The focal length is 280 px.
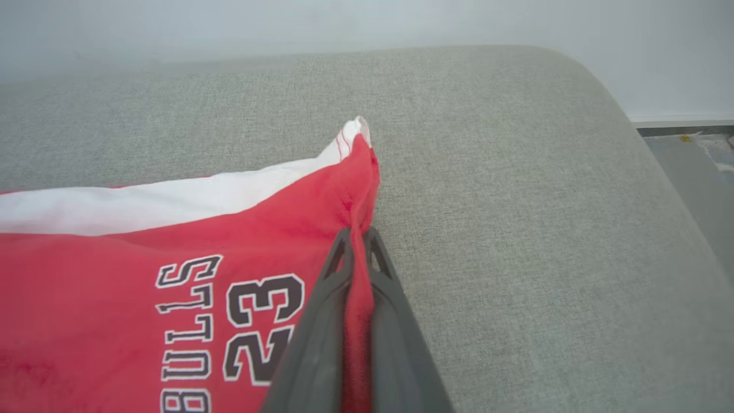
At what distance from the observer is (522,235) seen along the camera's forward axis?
17.1cm

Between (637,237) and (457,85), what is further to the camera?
(457,85)

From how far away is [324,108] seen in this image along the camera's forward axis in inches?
8.21

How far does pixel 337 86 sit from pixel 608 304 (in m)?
0.234

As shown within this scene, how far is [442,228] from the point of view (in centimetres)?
17.1

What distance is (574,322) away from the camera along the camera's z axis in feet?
0.504

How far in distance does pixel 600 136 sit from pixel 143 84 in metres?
0.367

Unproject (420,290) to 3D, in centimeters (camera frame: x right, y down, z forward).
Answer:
(3.0, 3.4, 15.6)

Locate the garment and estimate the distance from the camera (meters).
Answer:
(114,241), 0.159 meters

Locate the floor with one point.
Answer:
[687, 148]

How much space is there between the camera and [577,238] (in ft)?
0.568

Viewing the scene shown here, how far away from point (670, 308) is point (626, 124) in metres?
0.150

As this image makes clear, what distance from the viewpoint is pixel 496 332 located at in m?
0.150

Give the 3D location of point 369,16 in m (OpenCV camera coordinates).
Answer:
(0.004, -0.272, 0.357)

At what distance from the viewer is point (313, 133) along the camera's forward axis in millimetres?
197

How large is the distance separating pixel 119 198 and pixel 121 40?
0.335 meters

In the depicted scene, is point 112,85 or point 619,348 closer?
point 619,348

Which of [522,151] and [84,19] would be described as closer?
[522,151]

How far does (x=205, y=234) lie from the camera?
0.539ft
